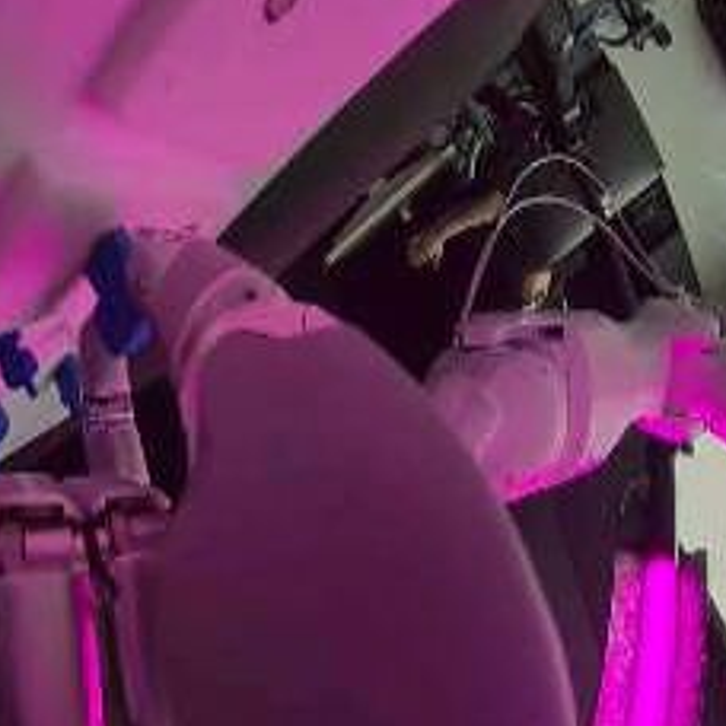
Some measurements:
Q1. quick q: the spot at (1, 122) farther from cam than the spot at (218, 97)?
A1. no

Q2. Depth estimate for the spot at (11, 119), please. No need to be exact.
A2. 0.06 m

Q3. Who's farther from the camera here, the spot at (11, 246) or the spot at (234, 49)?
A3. the spot at (234, 49)

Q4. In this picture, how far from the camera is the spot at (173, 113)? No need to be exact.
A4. 0.10 m

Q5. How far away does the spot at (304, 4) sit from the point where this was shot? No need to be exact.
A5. 0.10 m

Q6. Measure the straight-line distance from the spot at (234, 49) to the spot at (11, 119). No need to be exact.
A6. 0.06 m

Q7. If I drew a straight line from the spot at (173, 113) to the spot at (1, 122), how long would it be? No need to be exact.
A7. 0.05 m

